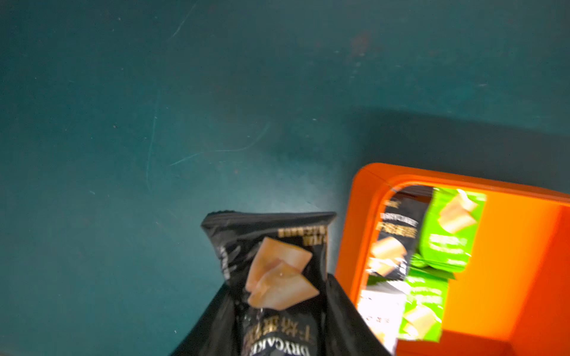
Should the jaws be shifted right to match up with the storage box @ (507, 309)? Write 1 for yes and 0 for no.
1
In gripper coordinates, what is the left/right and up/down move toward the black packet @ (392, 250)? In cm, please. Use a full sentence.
To center the black packet @ (392, 250) on the tool axis, the gripper moves 8.7 cm right and 3.4 cm down.
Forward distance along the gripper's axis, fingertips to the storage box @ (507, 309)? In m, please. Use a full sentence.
The forward distance from the fingertips along the tool axis to the storage box @ (507, 309) is 0.055 m.
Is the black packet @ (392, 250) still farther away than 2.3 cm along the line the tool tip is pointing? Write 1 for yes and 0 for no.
1
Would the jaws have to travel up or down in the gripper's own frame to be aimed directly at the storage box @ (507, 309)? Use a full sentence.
For pointing at the storage box @ (507, 309), the required vertical shift in the end effector's frame is down.
